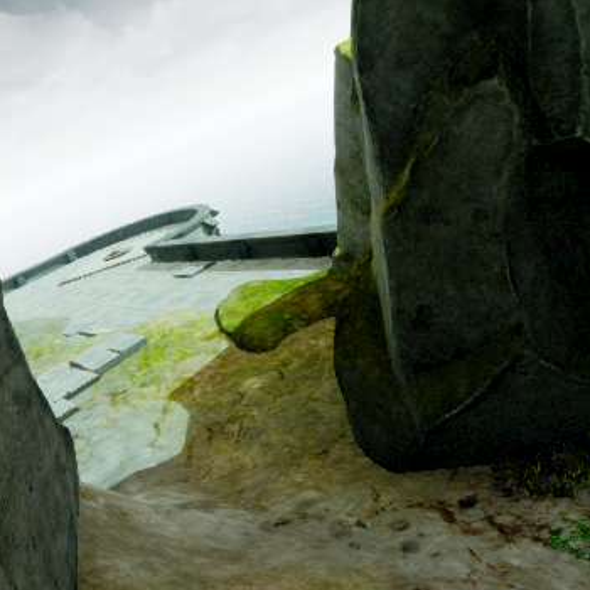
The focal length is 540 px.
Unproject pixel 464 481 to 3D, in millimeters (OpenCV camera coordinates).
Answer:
(1711, 1908, 6579)

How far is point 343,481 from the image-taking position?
7.16 meters

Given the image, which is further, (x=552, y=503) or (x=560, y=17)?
(x=552, y=503)

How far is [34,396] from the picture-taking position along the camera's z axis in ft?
9.89

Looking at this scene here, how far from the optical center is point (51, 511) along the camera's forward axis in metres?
3.00

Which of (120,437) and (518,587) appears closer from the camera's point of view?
(518,587)

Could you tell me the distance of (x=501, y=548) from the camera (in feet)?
17.6

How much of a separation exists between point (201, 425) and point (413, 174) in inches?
230

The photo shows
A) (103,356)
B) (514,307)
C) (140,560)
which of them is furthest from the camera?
(103,356)

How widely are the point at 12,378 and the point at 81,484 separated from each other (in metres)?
3.53

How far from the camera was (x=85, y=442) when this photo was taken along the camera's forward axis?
1015 centimetres

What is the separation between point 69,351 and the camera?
15.3 metres

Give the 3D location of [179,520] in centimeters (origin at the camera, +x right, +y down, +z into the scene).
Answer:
(-123, 222, 574)

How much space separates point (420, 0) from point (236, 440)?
6.58 metres

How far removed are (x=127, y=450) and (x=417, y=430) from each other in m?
5.21

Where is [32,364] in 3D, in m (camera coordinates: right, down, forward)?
(-7.79, 2.04, 15.31)

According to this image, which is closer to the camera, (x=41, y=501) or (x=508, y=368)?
(x=41, y=501)

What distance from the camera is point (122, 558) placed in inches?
172

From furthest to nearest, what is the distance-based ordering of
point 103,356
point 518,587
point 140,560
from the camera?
point 103,356 → point 518,587 → point 140,560

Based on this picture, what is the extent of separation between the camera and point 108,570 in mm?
4058

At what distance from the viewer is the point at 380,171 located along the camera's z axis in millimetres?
6333

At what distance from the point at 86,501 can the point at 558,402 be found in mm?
4702

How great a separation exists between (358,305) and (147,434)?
4.52 m
